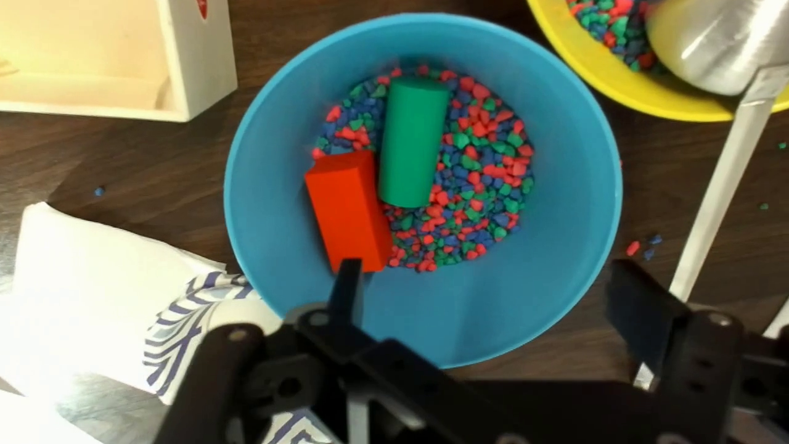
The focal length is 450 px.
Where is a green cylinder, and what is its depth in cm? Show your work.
Pixel: (413, 145)
Endpoints: (383, 136), (439, 148)
Size in pixels = √((439 - 383)² + (148 - 136)²) = 57 px
Physical size ≈ 2.9 cm
Distance = focal length × physical size / size in pixels = 450 × 2.9 / 57 = 22.9 cm
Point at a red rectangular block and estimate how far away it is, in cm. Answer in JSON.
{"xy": [348, 212], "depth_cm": 22.9}
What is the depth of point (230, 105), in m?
0.25
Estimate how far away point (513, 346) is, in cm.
23.3
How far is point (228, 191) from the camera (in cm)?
19.6
